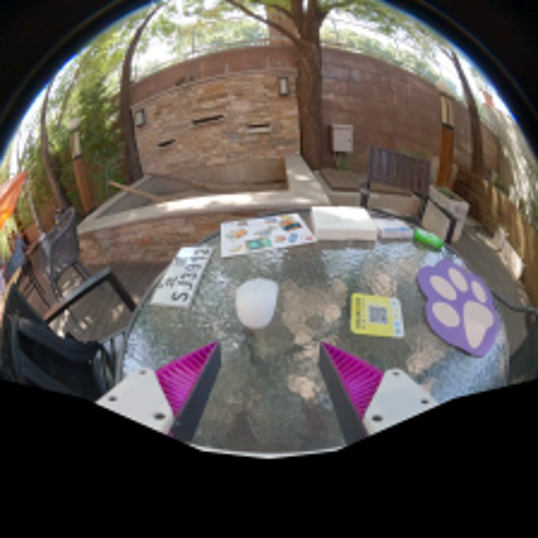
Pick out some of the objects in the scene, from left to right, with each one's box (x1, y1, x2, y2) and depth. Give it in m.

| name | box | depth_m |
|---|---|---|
| sticker sheet | [149, 247, 214, 310] | 0.369 |
| sticker sheet | [221, 214, 317, 257] | 0.491 |
| white computer mouse | [235, 279, 279, 329] | 0.298 |
| white box | [312, 207, 377, 240] | 0.469 |
| gray electrical box | [331, 125, 353, 154] | 2.536 |
| yellow QR code card | [351, 293, 404, 339] | 0.295 |
| brown wooden chair | [360, 147, 456, 243] | 1.128 |
| green object | [413, 228, 444, 250] | 0.430 |

